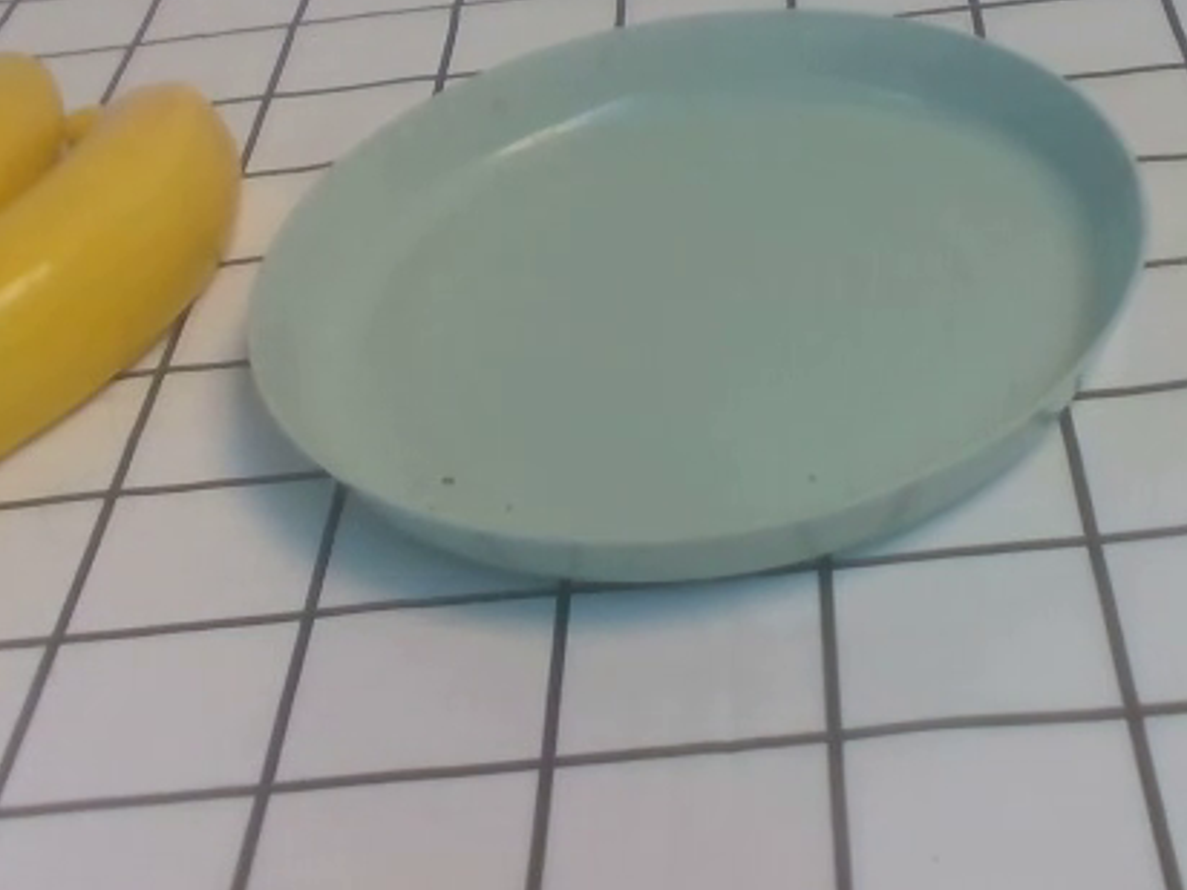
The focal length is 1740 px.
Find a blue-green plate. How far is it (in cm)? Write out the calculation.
Pixel: (701, 286)
Opposite edges: (255, 366), (1143, 230)
Span in pixels = √((1143 − 255)² + (366 − 230)²) = 898 px
Actual span ≈ 19.1 cm
Distance from the camera = focal length × actual span / span in pixels = 1740 × 19.1 / 898 = 37.0 cm
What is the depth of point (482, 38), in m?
0.511
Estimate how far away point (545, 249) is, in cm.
41.6
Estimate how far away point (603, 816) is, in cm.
29.6
